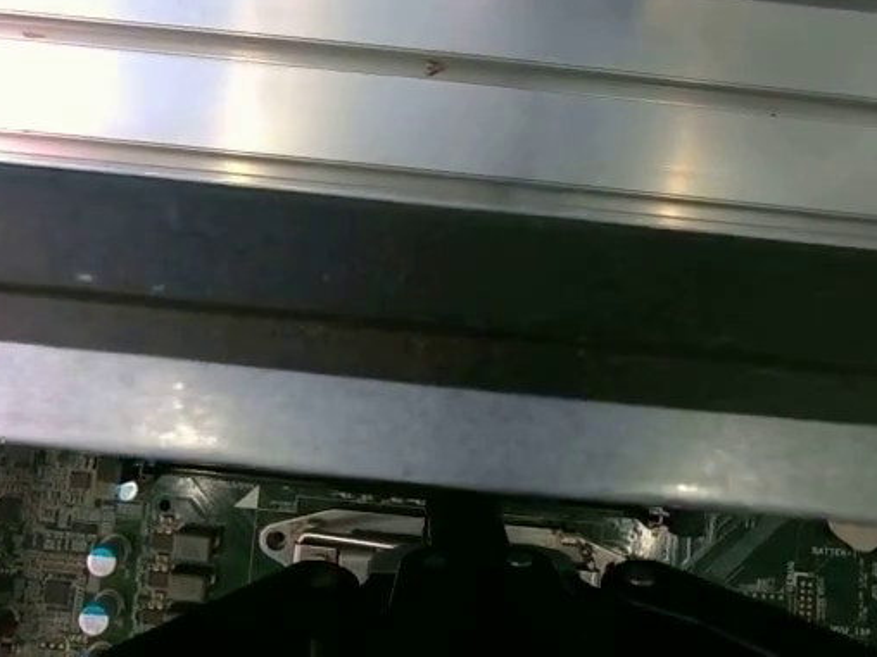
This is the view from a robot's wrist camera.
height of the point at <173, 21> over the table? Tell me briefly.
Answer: Measured up from the table, the point at <173, 21> is at 0.0 centimeters.
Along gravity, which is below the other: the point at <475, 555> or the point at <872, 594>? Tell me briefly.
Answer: The one that's lower is the point at <872, 594>.
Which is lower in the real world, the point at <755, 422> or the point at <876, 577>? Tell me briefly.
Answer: The one that's lower is the point at <876, 577>.
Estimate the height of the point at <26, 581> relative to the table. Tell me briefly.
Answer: Relative to the table, the height of the point at <26, 581> is 3.0 centimeters.
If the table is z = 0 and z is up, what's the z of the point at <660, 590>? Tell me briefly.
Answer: Measured up from the table, the point at <660, 590> is at 11.6 centimeters.
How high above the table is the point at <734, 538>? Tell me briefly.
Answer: Measured up from the table, the point at <734, 538> is at 2.9 centimeters.
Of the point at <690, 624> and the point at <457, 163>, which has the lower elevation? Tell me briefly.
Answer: Of the point at <690, 624> and the point at <457, 163>, the point at <457, 163> is lower.
